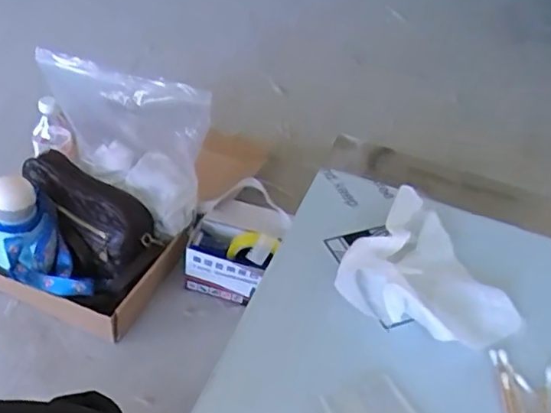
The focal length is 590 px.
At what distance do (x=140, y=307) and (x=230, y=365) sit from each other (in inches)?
22.99

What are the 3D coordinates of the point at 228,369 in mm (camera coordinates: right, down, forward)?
(-31, 105, 379)

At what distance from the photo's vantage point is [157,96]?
2.784 feet

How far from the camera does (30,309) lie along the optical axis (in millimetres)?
939

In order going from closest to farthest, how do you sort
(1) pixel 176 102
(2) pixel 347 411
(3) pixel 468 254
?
(2) pixel 347 411 < (3) pixel 468 254 < (1) pixel 176 102

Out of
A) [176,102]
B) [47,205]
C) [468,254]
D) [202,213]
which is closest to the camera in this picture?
[468,254]

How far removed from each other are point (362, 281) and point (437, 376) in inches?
3.13

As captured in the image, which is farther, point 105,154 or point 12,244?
point 105,154

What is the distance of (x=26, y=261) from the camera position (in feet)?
2.901

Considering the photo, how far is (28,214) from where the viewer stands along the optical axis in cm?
87.3

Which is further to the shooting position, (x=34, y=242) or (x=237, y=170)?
(x=237, y=170)

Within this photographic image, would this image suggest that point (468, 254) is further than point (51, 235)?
No

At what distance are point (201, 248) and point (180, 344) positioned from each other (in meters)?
0.154

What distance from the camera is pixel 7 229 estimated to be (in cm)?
86.0

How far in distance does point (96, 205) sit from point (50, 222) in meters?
0.076

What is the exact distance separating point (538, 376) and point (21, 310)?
0.804 meters

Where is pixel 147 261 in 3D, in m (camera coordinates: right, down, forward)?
(-0.211, 0.091, 0.953)

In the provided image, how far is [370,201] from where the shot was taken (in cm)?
52.3

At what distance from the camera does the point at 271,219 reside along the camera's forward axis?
1.022 meters

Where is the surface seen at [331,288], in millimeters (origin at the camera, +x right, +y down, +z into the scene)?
(41, 61, 442)

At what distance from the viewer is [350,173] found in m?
0.550

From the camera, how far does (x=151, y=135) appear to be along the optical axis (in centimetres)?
90.9
